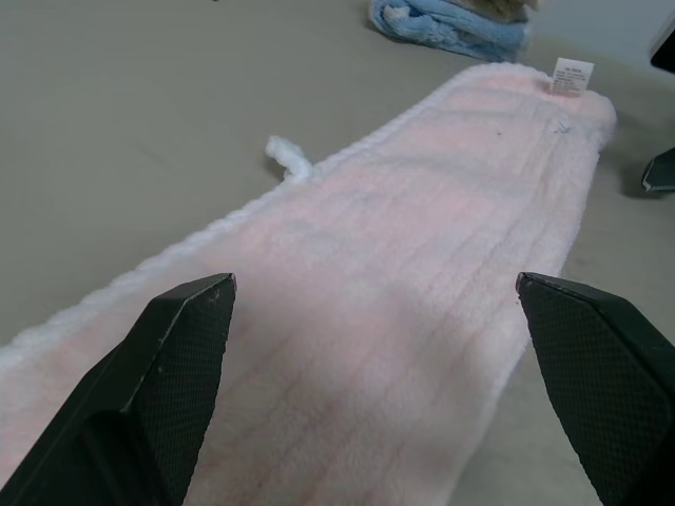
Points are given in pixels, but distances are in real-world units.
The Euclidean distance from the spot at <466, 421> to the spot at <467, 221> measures 11 cm.
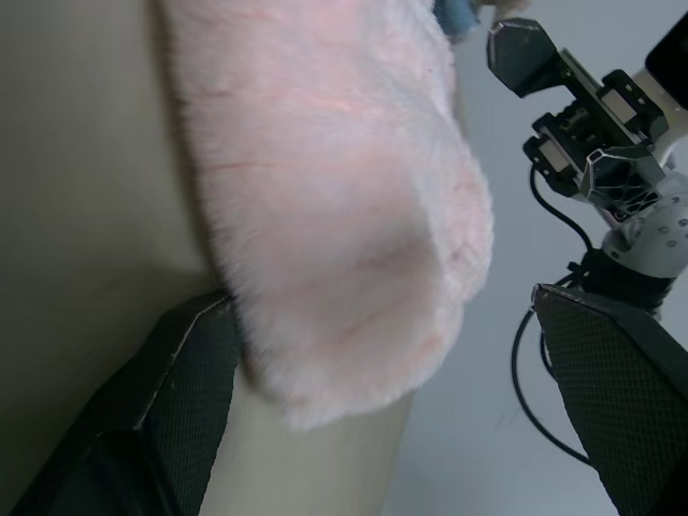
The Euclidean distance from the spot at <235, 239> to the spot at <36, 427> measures 4 cm.
